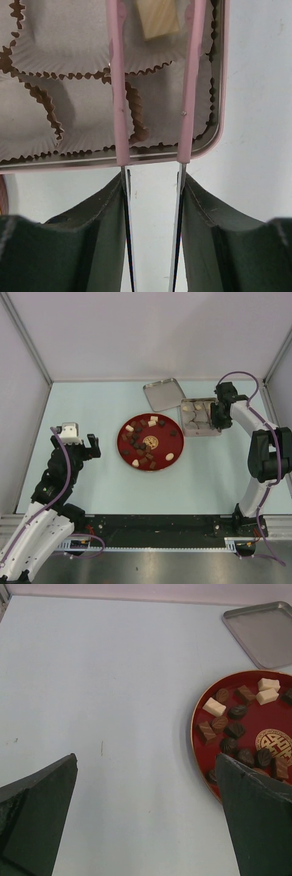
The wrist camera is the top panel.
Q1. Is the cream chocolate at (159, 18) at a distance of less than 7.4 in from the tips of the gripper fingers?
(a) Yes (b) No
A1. a

